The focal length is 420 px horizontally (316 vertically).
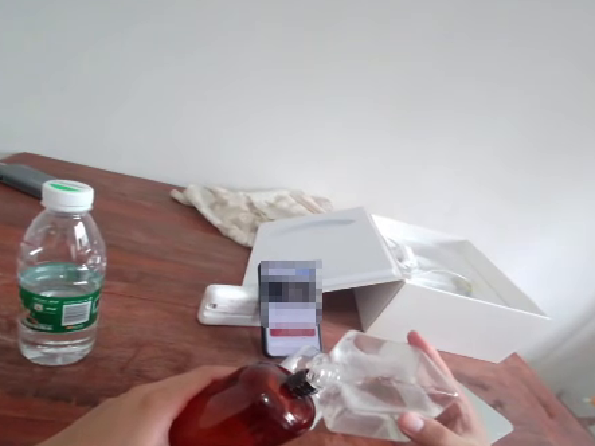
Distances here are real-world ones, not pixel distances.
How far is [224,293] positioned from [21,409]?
237mm

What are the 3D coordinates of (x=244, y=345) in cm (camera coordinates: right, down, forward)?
(-6.2, 19.0, 46.4)

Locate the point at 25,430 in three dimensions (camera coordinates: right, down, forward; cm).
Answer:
(-21.1, 21.2, 28.6)

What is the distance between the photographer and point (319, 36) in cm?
102.5

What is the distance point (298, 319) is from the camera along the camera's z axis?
47.0cm

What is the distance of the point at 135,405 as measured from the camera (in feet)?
0.83

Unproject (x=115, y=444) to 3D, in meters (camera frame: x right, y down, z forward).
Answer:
(-0.112, 0.180, 0.228)

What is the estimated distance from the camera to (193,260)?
0.64 m

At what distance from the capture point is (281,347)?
442 millimetres

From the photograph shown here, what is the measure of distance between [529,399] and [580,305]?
918mm

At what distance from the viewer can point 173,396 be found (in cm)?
26.2

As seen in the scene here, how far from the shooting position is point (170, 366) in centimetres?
40.2

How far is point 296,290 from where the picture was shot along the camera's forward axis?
0.48 m

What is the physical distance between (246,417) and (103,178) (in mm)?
785

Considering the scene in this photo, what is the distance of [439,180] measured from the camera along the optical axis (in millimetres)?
1119
